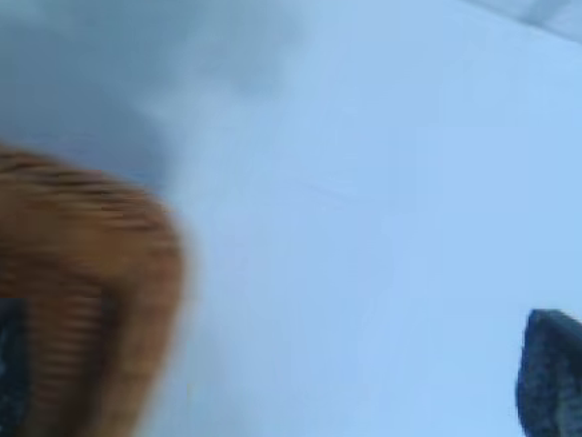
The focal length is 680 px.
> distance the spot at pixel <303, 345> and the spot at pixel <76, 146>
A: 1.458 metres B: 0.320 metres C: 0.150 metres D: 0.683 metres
C: 0.150 metres
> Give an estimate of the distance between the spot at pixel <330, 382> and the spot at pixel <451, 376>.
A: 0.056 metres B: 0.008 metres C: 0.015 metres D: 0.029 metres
A: 0.056 metres
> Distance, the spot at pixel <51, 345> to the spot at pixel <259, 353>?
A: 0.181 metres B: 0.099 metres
B: 0.099 metres
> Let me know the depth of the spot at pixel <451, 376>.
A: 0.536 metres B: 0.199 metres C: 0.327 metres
C: 0.327 metres
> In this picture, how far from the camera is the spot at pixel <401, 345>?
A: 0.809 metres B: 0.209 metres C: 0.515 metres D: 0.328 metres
D: 0.328 metres
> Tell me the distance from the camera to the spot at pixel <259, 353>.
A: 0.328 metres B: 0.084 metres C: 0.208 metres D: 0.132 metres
A: 0.328 metres
